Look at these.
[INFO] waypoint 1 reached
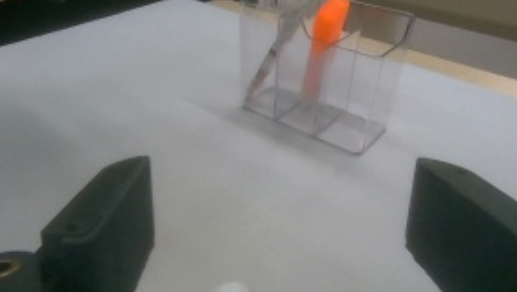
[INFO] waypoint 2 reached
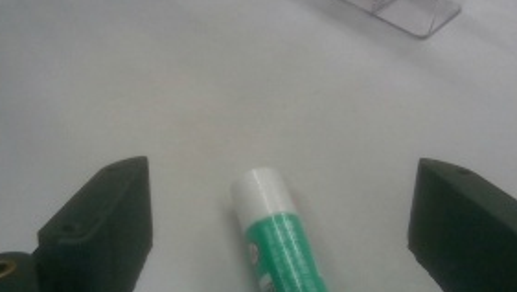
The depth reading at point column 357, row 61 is 26.9 centimetres.
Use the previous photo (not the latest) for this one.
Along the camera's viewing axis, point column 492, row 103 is 40.7 centimetres out.
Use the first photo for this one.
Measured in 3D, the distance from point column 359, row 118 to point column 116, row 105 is 22.7 centimetres.
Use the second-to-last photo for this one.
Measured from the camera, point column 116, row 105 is 38.2 centimetres away.
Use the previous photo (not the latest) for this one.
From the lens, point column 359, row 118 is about 31.1 centimetres away.
